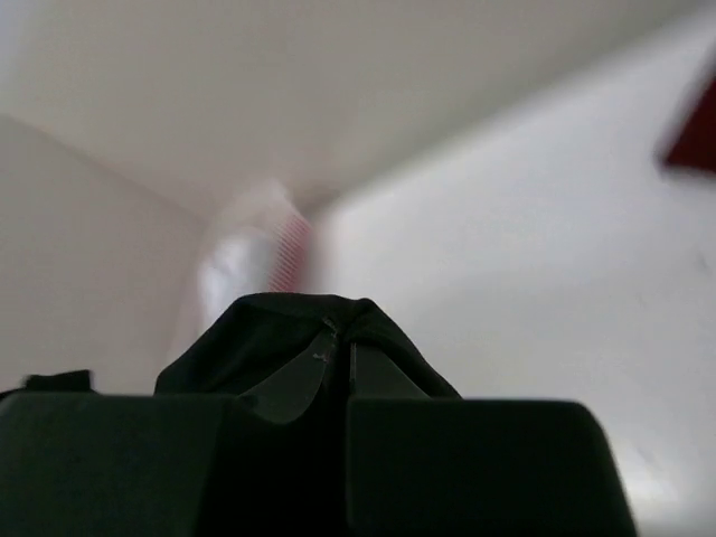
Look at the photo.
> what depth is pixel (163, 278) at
91.4 cm.
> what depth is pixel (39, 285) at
74.6 cm.
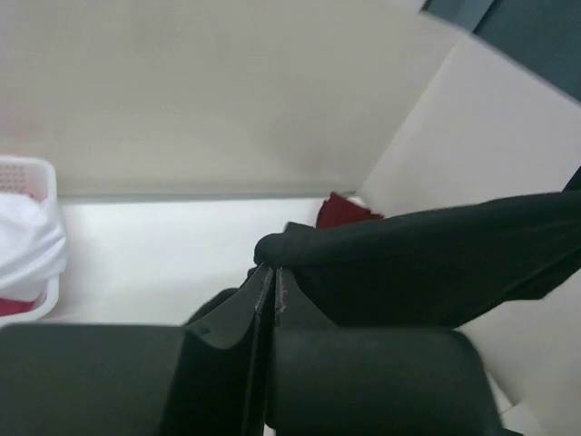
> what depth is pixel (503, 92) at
81.2 cm.
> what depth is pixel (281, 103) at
81.5 cm.
